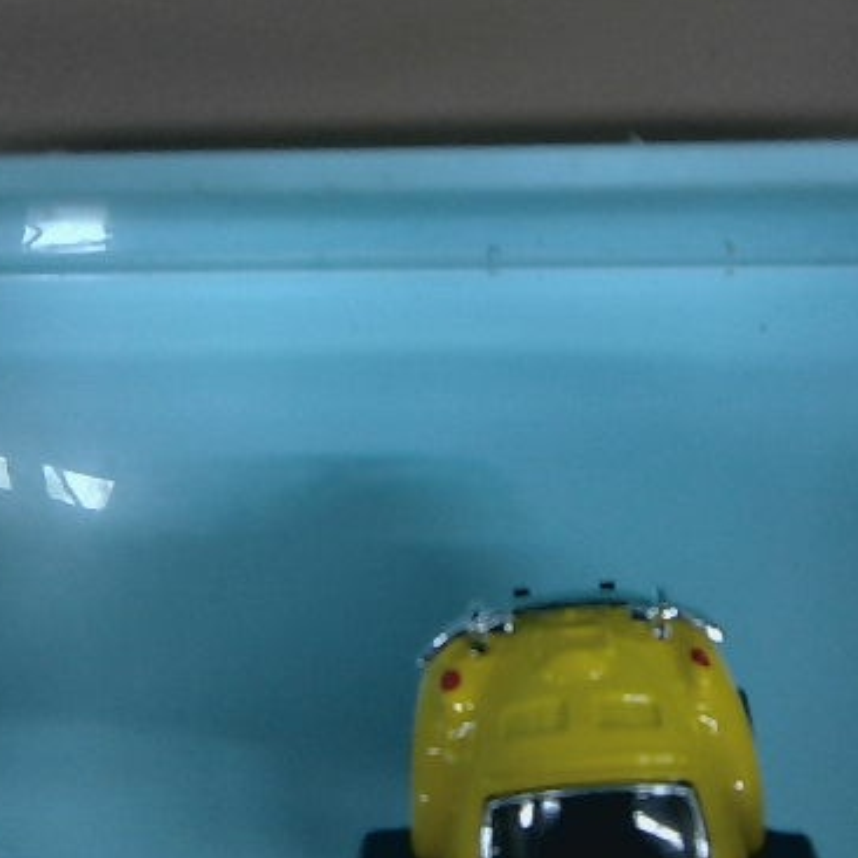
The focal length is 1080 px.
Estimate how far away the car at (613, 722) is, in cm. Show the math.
True size ≈ 4.2 cm
Edge pixels: (416, 722), (748, 722)
Size in the image = 748 − 416 = 332 px
Distance from the camera = focal length × true size ÷ size in the image = 1080 × 4.2 ÷ 332 = 13.7 cm
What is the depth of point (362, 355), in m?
0.21
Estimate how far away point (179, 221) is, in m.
0.15
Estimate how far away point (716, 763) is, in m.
0.13
